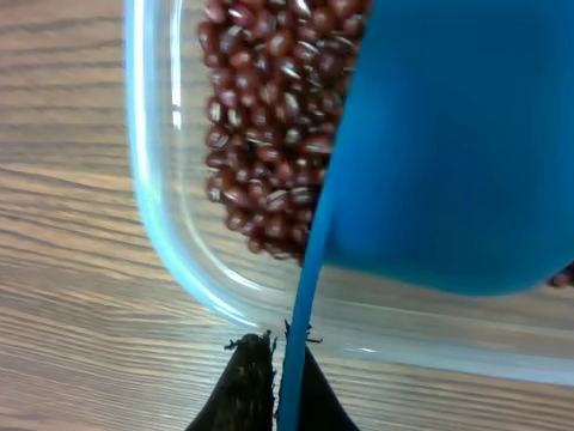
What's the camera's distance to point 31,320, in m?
about 0.220 metres

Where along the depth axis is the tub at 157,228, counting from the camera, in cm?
about 18.5 centimetres

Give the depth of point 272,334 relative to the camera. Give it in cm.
about 19.3 centimetres

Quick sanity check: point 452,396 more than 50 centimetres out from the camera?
no

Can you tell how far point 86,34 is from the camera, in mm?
about 163 millimetres

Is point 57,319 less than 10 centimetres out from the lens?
no

